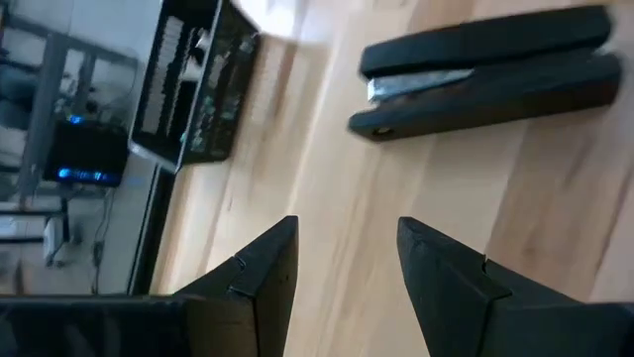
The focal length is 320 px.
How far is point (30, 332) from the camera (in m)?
0.035
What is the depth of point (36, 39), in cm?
246.8
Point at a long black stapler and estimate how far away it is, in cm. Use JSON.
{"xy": [493, 70], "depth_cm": 14.7}
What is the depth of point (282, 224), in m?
0.097
